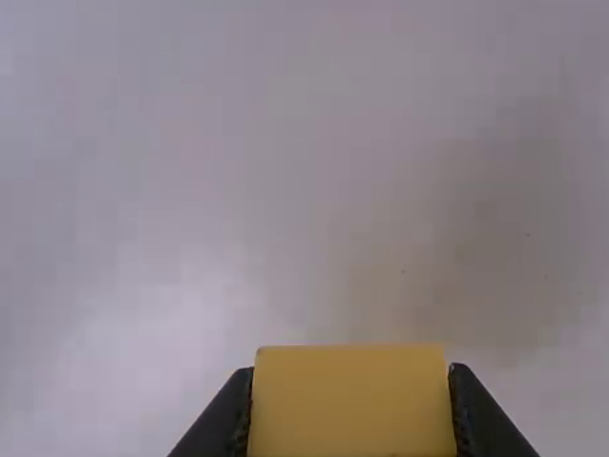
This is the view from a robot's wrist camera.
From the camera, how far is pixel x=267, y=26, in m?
approx. 0.117 metres

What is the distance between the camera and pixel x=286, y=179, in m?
approx. 0.129 metres

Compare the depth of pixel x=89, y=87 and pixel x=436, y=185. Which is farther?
pixel x=89, y=87

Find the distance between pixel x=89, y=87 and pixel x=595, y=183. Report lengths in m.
approx. 0.127 metres

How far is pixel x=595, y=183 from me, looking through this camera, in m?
approx. 0.103 metres

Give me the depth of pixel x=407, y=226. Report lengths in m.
approx. 0.122 metres

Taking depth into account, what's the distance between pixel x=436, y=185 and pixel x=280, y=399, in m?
approx. 0.060 metres

